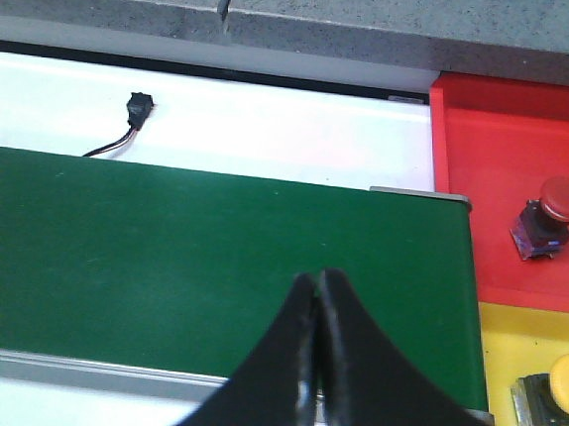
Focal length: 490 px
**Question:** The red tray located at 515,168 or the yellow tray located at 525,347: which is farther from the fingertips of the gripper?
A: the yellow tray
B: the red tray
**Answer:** B

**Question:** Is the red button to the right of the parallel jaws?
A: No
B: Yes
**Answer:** B

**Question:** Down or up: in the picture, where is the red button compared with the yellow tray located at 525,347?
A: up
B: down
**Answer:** A

